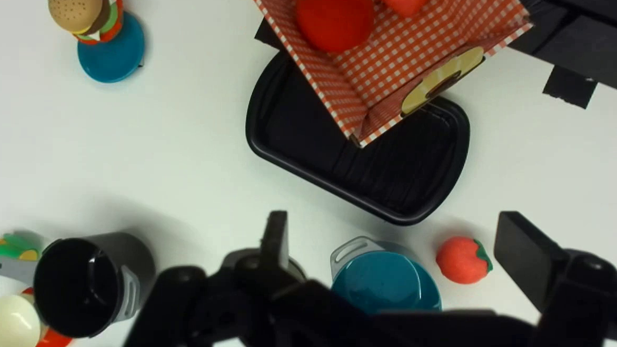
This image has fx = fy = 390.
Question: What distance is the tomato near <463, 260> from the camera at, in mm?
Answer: 410 mm.

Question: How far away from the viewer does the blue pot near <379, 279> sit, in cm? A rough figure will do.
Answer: 40 cm.

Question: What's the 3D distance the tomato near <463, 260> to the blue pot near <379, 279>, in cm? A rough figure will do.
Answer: 9 cm.

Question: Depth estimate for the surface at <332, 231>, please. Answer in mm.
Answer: 477 mm.

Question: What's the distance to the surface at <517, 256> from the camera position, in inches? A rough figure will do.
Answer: 6 in.

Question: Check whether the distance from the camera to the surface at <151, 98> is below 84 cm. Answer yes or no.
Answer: Yes.

